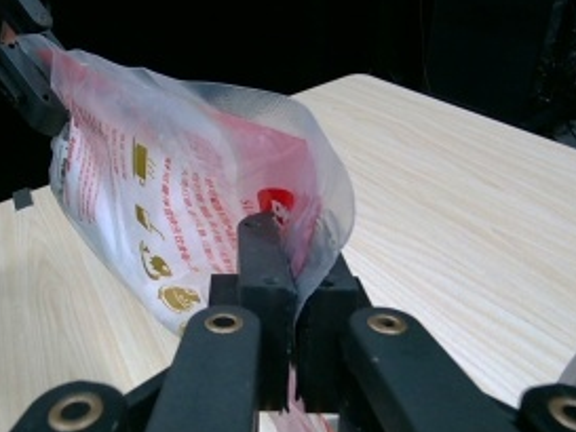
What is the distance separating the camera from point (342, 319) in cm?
8.1

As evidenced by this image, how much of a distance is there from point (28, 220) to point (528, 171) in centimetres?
53.2

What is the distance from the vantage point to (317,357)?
81 millimetres

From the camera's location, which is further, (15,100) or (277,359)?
(15,100)

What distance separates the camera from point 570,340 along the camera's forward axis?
12.73 inches

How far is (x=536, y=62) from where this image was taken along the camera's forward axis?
4.812 feet

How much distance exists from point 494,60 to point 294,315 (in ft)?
5.341

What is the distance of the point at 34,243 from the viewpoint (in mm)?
453

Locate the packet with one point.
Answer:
[184, 192]

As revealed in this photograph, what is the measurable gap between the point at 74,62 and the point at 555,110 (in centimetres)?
174.4

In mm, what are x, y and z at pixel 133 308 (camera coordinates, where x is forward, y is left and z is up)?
(371, 129, -78)

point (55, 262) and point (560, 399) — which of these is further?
point (55, 262)

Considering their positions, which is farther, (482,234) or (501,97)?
(501,97)

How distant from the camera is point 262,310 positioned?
0.079 m

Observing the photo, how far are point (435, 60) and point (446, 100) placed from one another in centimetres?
14.1

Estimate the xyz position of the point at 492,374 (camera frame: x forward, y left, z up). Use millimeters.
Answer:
(307, -130, -102)

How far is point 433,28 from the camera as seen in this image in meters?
1.516

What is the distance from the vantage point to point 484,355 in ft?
1.044
